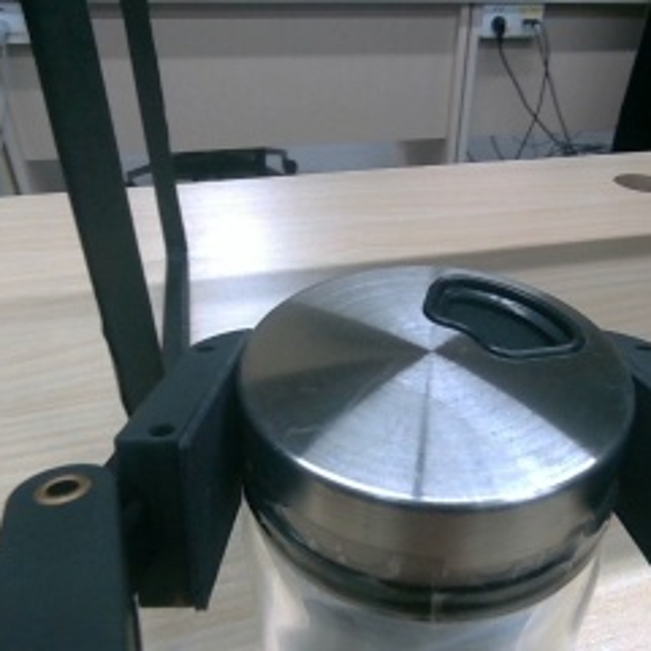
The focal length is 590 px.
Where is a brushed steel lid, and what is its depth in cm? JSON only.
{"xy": [435, 386], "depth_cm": 8.1}
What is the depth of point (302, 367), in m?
0.085
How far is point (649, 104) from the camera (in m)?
1.425
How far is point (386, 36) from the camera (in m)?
1.501
